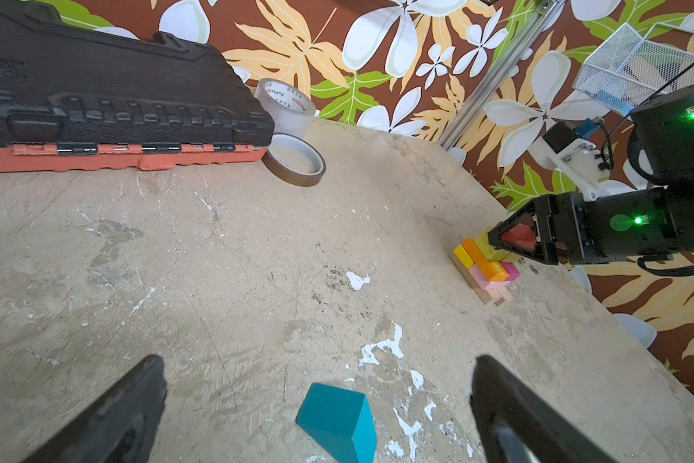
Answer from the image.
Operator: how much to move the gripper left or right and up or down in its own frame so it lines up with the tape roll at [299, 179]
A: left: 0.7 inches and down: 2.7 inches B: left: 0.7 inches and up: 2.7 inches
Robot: A
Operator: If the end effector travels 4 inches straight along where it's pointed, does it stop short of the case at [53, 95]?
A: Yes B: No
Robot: A
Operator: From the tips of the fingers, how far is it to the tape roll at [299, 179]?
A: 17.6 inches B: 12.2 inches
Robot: B
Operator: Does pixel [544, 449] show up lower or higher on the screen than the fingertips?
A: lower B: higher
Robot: A
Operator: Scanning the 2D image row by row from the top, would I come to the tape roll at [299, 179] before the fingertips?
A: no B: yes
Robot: B
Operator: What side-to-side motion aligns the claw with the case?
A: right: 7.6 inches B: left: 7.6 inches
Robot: B
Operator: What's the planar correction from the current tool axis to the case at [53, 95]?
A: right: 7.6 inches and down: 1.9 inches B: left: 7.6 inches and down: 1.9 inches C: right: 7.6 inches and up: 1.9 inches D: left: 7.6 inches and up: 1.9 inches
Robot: D
